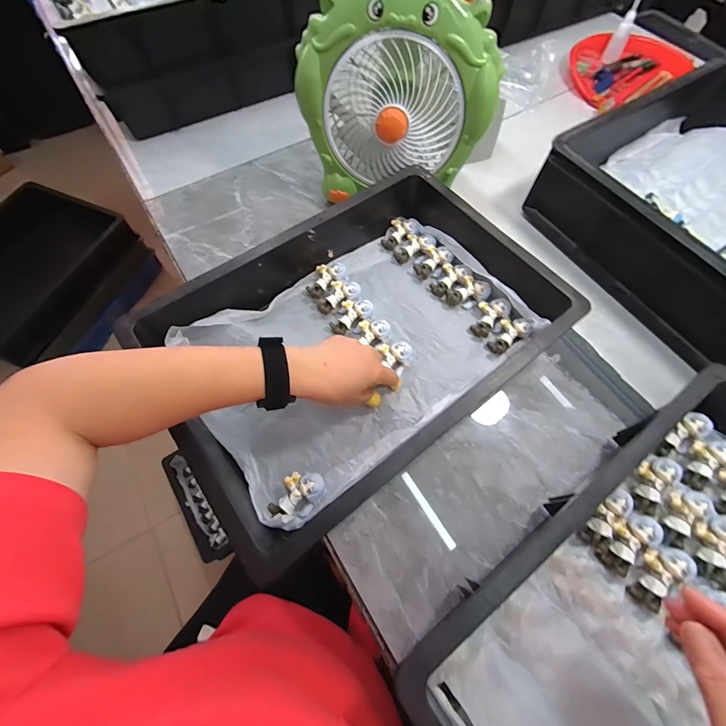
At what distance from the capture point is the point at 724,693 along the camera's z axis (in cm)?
20.1

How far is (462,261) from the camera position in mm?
490

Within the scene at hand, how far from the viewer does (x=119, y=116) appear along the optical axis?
64.2 centimetres

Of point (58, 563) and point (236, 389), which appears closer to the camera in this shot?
point (58, 563)

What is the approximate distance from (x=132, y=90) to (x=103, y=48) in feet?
0.213

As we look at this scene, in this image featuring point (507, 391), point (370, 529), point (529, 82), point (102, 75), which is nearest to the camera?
point (370, 529)

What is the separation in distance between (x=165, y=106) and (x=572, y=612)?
38.19 inches

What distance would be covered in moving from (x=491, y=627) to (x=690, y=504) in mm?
233

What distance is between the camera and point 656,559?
32.8 cm

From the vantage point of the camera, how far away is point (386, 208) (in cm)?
51.7

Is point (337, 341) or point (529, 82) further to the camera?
point (529, 82)

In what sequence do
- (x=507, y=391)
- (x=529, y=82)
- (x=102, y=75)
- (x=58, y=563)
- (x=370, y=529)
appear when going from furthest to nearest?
(x=529, y=82) → (x=102, y=75) → (x=507, y=391) → (x=370, y=529) → (x=58, y=563)

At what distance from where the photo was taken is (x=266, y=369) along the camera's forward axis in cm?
29.6

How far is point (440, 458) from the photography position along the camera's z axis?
0.414 meters

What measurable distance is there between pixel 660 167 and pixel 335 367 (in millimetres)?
663

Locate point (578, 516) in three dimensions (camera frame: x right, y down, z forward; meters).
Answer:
(0.189, 0.134, 0.303)

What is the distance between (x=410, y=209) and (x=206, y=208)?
0.344m

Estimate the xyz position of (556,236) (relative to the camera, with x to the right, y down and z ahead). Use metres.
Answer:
(0.303, -0.198, 0.542)

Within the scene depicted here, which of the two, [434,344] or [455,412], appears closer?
[455,412]

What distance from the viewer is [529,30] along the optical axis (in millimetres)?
773

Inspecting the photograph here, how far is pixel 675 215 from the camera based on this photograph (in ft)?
1.657

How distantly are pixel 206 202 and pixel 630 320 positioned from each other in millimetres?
695

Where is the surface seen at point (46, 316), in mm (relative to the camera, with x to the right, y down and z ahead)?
(-1270, -187, 1392)
